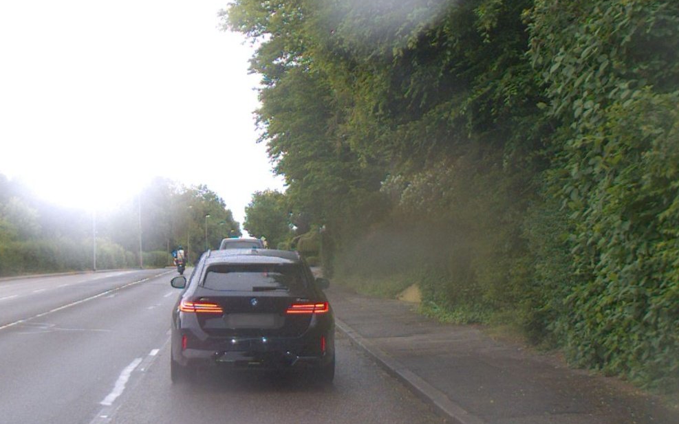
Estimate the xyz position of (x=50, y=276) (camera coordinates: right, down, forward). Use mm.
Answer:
(-20007, 4262, 75810)

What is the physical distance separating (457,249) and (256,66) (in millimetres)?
18868

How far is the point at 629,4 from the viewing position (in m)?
10.1

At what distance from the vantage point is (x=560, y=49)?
11.3 m

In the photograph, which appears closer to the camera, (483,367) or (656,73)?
(656,73)

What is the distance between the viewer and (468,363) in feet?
44.9

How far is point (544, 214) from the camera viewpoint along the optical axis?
512 inches

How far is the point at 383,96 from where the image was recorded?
1397 centimetres

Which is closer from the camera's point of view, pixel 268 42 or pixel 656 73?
pixel 656 73

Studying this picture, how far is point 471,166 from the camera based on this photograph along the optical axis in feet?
50.4

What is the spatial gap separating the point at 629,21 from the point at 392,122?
5464 millimetres

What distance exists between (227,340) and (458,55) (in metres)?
4.26

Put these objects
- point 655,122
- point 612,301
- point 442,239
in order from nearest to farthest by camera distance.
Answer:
point 655,122, point 612,301, point 442,239

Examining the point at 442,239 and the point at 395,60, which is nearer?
the point at 395,60

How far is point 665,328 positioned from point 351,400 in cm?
322

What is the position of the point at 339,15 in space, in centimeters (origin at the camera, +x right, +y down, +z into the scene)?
(0, -259, 1546)

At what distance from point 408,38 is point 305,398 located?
13.7 feet

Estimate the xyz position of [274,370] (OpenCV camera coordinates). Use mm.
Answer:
(-679, 1598, 11651)

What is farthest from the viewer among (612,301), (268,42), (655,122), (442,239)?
(268,42)

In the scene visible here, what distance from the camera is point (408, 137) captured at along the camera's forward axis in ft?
45.6

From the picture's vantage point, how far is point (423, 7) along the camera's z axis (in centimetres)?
1311

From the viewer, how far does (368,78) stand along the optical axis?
14.5 meters

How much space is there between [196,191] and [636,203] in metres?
4.43
